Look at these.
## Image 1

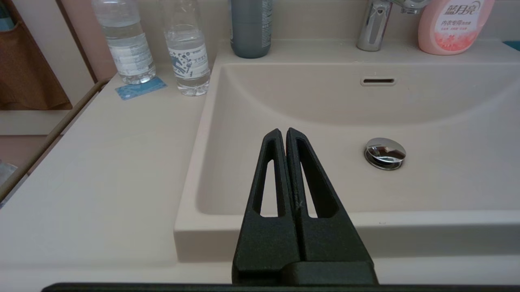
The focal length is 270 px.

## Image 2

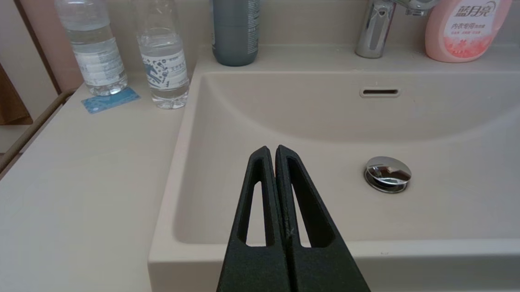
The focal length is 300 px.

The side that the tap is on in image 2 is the right.
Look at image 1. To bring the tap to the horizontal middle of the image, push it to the left.
